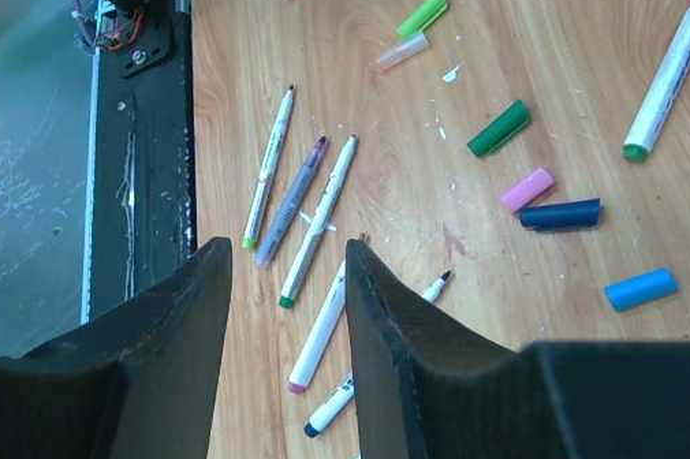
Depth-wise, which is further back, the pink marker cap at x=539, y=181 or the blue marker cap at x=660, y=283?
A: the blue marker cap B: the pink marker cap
B
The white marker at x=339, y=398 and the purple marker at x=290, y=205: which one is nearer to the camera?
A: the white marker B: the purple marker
A
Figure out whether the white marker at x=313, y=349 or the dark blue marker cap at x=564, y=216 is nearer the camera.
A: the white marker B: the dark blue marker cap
B
